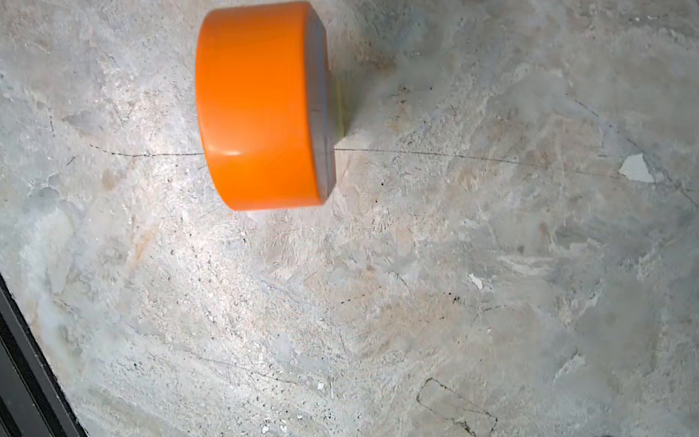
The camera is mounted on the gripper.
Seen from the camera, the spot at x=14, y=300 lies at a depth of 31.0 centimeters.
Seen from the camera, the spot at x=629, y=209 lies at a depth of 28.5 centimeters.
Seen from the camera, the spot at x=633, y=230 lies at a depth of 28.7 centimeters.
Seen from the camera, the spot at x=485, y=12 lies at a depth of 26.7 centimeters.
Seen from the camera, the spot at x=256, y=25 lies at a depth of 13.4 centimeters.
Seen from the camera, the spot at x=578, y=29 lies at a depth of 26.6 centimeters.
